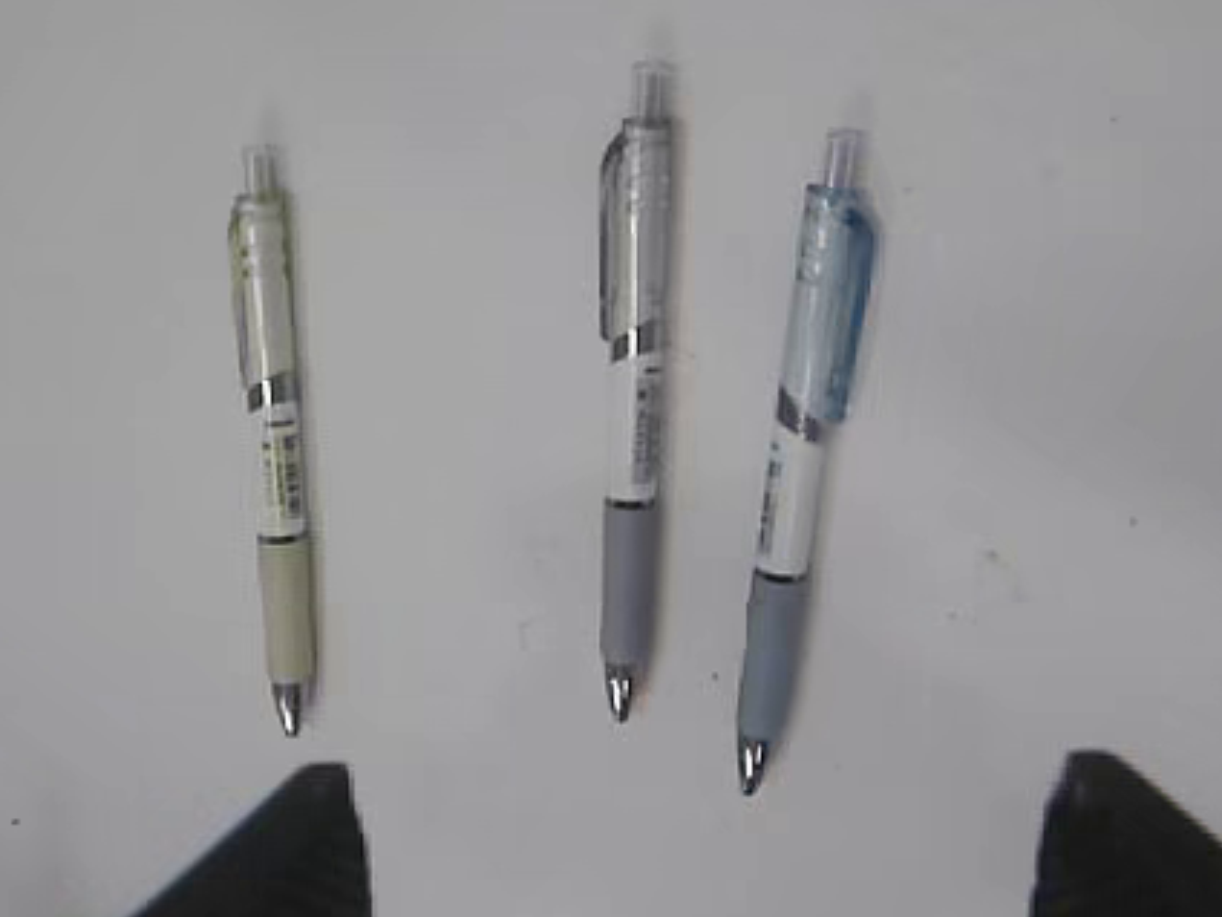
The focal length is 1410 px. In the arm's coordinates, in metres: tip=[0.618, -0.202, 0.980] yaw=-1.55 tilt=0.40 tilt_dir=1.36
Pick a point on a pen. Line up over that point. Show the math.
Pen: at (837, 226)
Going straight down, the gripper lands at: (1029, 336)
Error right in the picture: about -0.040 m
Error up in the picture: about 0.021 m
Picture right, in the arm's axes = (cos(yaw), sin(yaw)) = (cos(-1.55), sin(-1.55)) = (0.021, -1.000)
Picture up, in the arm's axes = (-sin(yaw), cos(yaw)) = (1.000, 0.021)
Move = error right * picture right + error up * picture up = -0.040 * (0.021, -1.000) + 0.021 * (1.000, 0.021) = (0.020, 0.040) m
New position = tip + move = (0.618, -0.202) + (0.020, 0.040) = (0.638, -0.162) m
Length of the move = sqrt(0.020^2 + 0.040^2) = 0.045 m
Lined up before the move (within 0.02 m)? 0.045 >= 0.02, so no
